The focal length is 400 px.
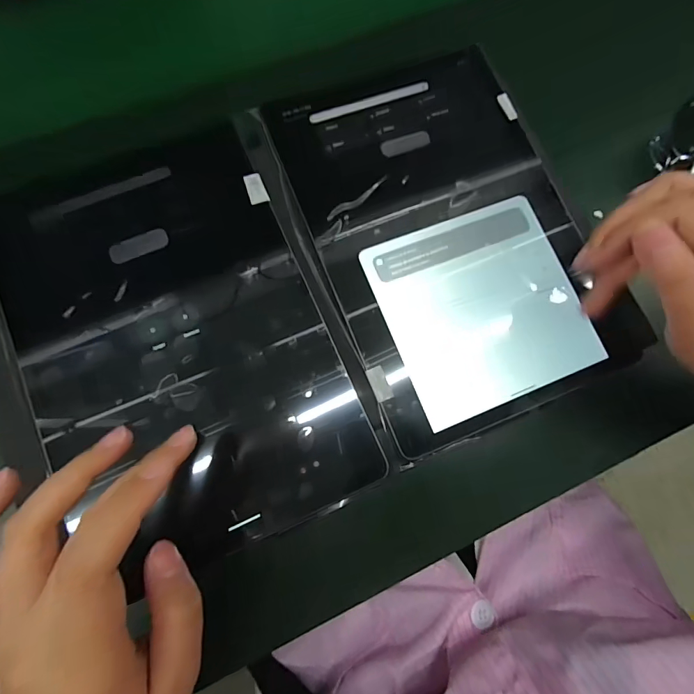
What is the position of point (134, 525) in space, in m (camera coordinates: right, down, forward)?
(-0.074, 0.064, 0.150)

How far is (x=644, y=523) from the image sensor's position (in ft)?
2.944

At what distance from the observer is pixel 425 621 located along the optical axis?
0.978 ft

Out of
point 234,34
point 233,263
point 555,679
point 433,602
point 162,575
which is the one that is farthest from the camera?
point 234,34

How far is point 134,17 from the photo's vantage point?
2.524 ft

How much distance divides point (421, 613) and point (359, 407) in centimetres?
19.4

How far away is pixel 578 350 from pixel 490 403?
6.7cm

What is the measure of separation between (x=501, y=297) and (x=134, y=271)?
0.343 metres

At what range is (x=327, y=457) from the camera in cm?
22.7

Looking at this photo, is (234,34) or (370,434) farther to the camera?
(234,34)

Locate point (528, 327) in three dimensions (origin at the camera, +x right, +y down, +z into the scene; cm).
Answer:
(11.6, -1.2, 24.6)

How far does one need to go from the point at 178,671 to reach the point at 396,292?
0.207 m

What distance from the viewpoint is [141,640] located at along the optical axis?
0.532 ft

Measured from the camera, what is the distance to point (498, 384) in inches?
9.41

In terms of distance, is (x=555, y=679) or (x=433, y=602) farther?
(x=433, y=602)

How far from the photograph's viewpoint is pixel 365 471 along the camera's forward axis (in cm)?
22.5

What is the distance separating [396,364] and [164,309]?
28.9 cm

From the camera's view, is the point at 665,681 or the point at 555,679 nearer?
the point at 665,681

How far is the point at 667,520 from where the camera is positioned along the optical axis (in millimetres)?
856

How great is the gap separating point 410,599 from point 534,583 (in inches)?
4.02

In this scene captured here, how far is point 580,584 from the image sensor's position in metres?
0.310

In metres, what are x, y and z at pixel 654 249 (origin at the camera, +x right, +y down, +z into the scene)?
(0.138, -0.043, 0.168)

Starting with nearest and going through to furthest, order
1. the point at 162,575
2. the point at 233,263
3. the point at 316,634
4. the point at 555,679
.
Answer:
the point at 162,575
the point at 555,679
the point at 316,634
the point at 233,263
